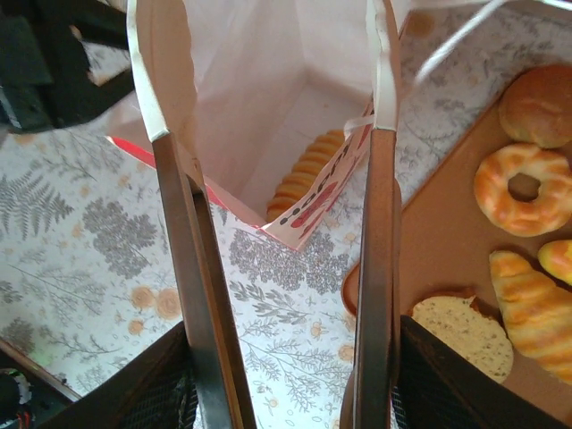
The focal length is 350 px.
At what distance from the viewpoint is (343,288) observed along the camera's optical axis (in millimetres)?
415

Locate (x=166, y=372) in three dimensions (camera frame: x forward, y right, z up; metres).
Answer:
(0.070, -0.024, -0.031)

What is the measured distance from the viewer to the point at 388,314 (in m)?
0.079

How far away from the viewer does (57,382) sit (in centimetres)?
45.6

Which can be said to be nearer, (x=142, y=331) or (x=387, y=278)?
(x=387, y=278)

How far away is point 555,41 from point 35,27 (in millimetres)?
541

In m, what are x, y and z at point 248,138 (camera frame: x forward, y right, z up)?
(0.385, -0.042, 0.088)

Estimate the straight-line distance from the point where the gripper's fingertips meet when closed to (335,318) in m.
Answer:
0.335

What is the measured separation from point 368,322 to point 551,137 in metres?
0.420

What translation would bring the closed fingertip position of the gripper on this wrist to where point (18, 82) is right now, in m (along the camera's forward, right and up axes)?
(0.059, -0.123, 0.093)

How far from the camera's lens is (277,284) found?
1.420ft

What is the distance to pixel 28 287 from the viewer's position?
48.9 centimetres

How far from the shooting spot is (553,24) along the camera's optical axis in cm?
43.4

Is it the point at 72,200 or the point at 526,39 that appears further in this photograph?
the point at 72,200

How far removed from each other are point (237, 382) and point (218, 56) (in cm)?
26.2

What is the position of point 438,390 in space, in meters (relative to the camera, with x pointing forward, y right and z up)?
(0.065, 0.028, -0.032)

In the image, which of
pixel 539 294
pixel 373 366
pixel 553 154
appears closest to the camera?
pixel 373 366

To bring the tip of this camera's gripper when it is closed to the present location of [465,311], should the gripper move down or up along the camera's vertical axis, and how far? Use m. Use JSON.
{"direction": "down", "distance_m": 0.068}

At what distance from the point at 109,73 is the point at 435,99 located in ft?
1.556

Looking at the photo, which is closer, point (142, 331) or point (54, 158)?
point (142, 331)

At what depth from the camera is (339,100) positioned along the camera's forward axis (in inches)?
17.44

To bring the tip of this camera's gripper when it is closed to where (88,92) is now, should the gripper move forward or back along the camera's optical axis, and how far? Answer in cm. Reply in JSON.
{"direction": "forward", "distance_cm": 8.0}

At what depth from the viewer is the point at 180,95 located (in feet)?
0.345

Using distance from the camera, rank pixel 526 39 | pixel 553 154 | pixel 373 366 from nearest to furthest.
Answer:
pixel 373 366 < pixel 553 154 < pixel 526 39

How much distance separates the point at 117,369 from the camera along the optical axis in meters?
0.447

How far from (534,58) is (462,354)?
370 millimetres

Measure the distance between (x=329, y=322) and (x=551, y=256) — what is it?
24.8 cm
